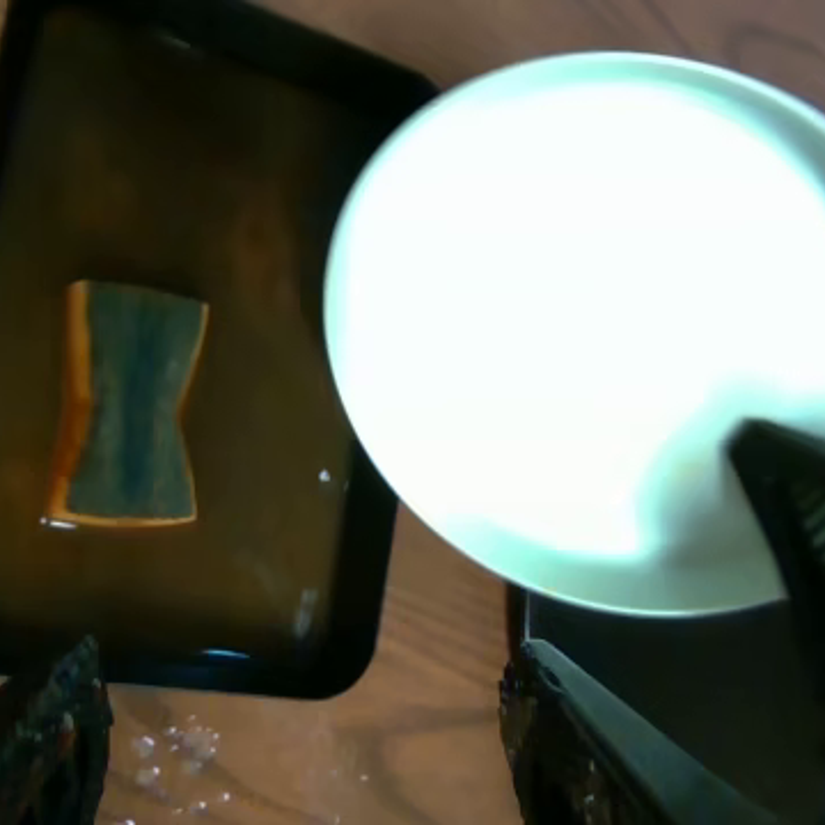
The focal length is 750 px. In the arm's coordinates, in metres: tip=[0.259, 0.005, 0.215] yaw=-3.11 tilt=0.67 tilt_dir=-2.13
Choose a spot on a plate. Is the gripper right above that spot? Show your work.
Plate: at (638, 266)
Where the gripper would land: (80, 537)
Offset right in the picture ≈ 0.142 m
Offset up in the picture ≈ 0.089 m
Picture right, in the arm's axes = (cos(yaw), sin(yaw)) = (cos(-3.11), sin(-3.11)) = (-1.000, -0.032)
Picture up, in the arm's axes = (-sin(yaw), cos(yaw)) = (0.032, -1.000)
Move = offset right × picture right + offset up × picture up = 0.142 × (-1.000, -0.032) + 0.089 × (0.032, -1.000) = (-0.139, -0.094) m
New position = tip + move = (0.259, 0.005) + (-0.139, -0.094) = (0.120, -0.089) m
Length of the move = √((-0.139)² + (-0.094)²) = 0.168 m
Lined up (within 0.02 m)? 0.168 ≥ 0.02, so no
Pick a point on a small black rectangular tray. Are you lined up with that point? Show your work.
Small black rectangular tray: at (140, 83)
Where the gripper would land: (80, 537)
Offset right in the picture ≈ 0.018 m
Offset up in the picture ≈ 0.191 m
Picture right, in the arm's axes = (cos(yaw), sin(yaw)) = (cos(-3.11), sin(-3.11)) = (-1.000, -0.032)
Picture up, in the arm's axes = (-sin(yaw), cos(yaw)) = (0.032, -1.000)
Move = offset right × picture right + offset up × picture up = 0.018 × (-1.000, -0.032) + 0.191 × (0.032, -1.000) = (-0.012, -0.192) m
New position = tip + move = (0.259, 0.005) + (-0.012, -0.192) = (0.247, -0.187) m
Length of the move = √((-0.012)² + (-0.192)²) = 0.192 m
Lined up (within 0.02 m)? 0.192 ≥ 0.02, so no
